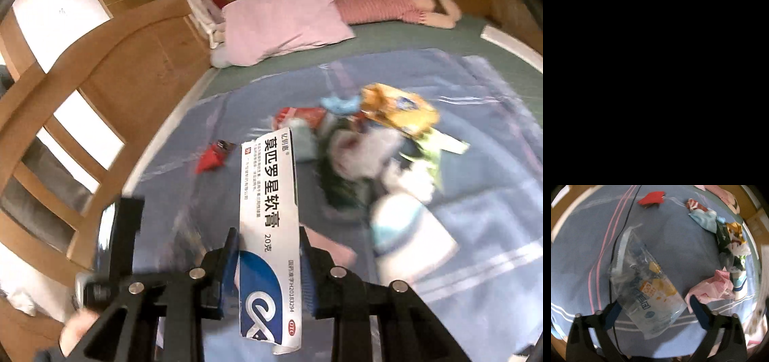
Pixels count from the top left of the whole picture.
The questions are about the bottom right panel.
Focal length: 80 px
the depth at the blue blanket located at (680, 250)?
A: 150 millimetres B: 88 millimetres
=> A
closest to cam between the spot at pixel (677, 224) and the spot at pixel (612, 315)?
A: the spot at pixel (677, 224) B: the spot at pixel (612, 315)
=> B
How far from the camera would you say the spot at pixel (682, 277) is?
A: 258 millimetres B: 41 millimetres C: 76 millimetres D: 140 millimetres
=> D
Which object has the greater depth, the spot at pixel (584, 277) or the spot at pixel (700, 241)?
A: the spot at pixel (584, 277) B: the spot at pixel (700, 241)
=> B
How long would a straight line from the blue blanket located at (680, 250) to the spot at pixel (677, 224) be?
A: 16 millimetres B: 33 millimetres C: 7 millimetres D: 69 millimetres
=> D
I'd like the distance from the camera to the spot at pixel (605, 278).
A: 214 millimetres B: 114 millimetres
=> B
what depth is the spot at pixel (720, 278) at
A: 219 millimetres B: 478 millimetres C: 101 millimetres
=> C
